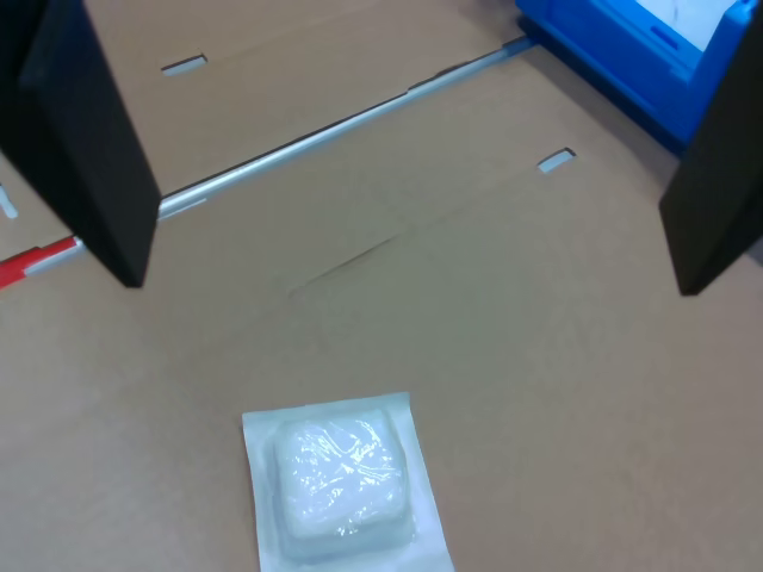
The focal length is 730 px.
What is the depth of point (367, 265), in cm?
37.0
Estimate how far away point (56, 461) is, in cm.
29.5
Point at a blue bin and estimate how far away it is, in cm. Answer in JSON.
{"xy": [665, 76], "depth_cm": 41.5}
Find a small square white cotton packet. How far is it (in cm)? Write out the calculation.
Location: (340, 482)
Edges: (255, 503), (429, 482)
Apparent size = sqrt((429 - 255)**2 + (503 - 482)**2) = 175 px
True size ~ 7.2 cm
Depth = focal length * true size / apparent size = 730 * 7.2 / 175 = 30.0 cm
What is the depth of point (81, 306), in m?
0.335
